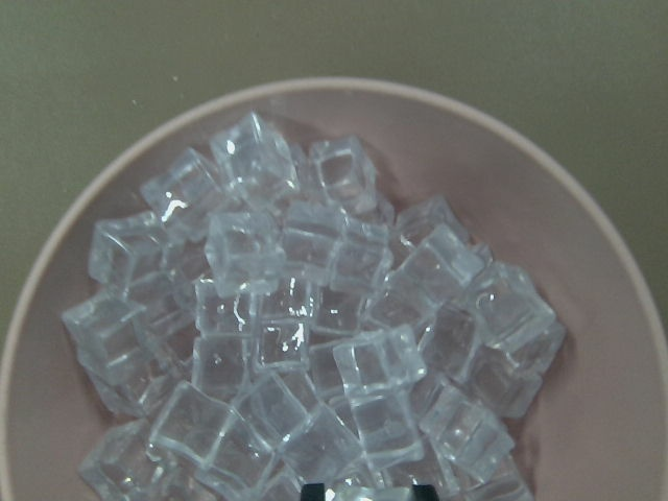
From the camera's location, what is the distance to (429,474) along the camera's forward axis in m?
0.174

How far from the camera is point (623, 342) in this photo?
153 mm

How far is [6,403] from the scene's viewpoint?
147 millimetres

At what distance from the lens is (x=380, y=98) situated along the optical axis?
0.516ft

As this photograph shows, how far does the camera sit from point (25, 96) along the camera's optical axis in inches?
10.31

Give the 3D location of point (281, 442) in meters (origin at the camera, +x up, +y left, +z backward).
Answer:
(-0.068, 0.019, -0.176)

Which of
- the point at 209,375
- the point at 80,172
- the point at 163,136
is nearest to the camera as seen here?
the point at 163,136

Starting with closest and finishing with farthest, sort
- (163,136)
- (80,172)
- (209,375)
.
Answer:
(163,136)
(209,375)
(80,172)

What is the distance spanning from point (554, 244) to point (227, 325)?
120 millimetres

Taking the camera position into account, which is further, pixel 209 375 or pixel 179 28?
pixel 179 28

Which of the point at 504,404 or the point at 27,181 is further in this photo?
the point at 27,181

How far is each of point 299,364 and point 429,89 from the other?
0.525 feet

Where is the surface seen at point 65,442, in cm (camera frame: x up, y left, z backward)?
(-6.3, 9.0, -16.2)

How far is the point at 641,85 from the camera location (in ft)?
0.825

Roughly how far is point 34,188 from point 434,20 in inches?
9.06

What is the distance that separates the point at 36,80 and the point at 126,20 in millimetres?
59

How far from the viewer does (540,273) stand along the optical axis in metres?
0.181

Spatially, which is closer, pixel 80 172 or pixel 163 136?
pixel 163 136

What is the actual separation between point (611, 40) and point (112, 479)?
1.005 feet

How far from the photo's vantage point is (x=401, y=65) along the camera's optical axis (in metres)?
0.258

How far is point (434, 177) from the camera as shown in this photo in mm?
188

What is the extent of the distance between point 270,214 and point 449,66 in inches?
5.66

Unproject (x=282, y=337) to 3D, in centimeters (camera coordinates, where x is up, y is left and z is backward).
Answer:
(-3.2, 2.0, -18.5)
